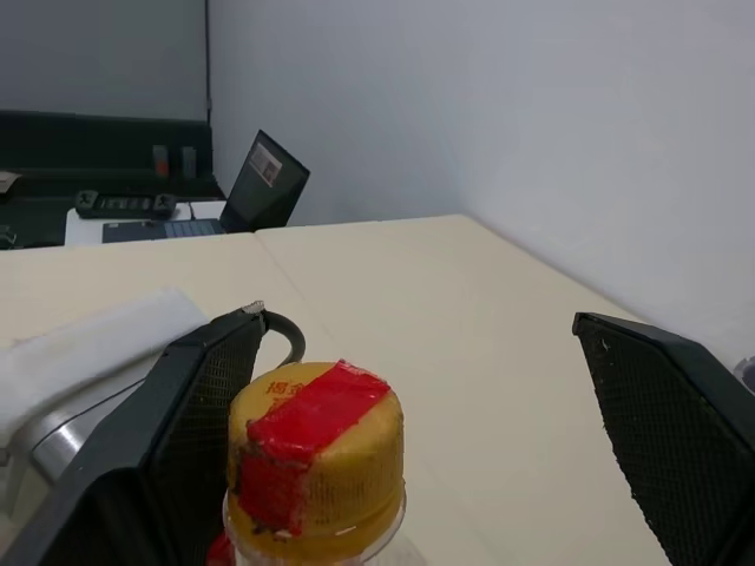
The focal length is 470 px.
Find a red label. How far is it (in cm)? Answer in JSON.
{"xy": [287, 439], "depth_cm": 6.5}
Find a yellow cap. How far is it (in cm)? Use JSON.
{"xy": [352, 482], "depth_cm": 6.5}
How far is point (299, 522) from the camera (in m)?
0.065
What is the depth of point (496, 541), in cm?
29.4
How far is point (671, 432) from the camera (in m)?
0.069
